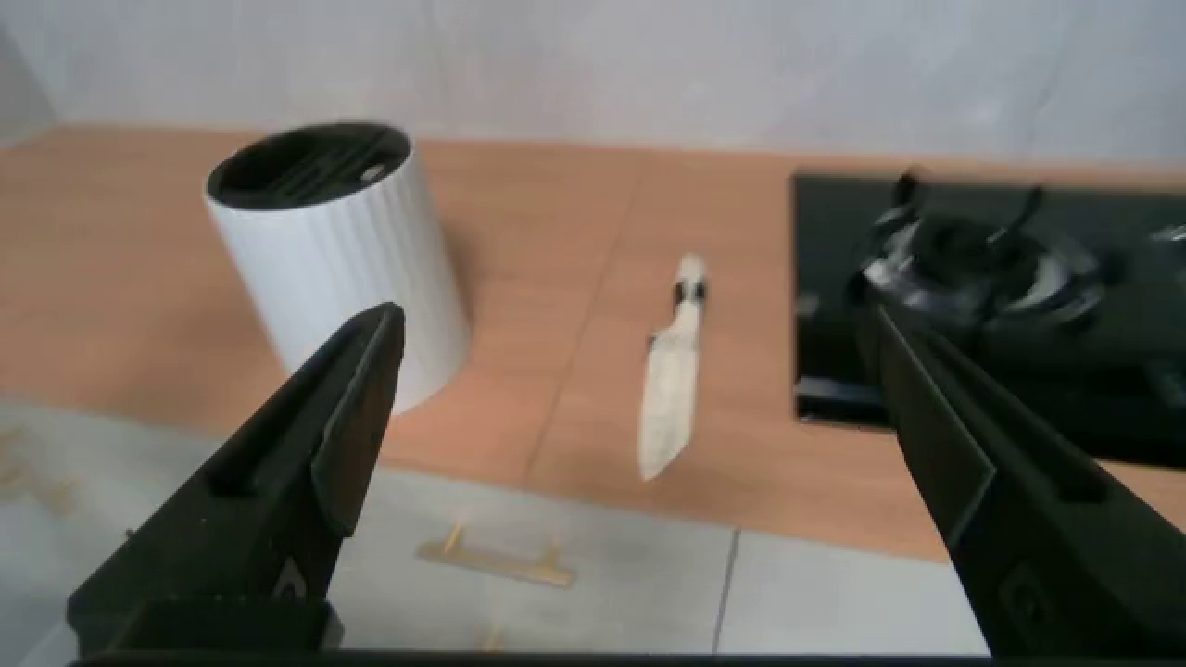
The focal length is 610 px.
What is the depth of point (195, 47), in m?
0.965
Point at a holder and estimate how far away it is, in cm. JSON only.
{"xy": [341, 251], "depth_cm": 39.3}
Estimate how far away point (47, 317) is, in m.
0.643
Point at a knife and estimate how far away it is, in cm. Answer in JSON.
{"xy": [671, 371], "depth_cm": 49.5}
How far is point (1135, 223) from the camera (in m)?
0.622
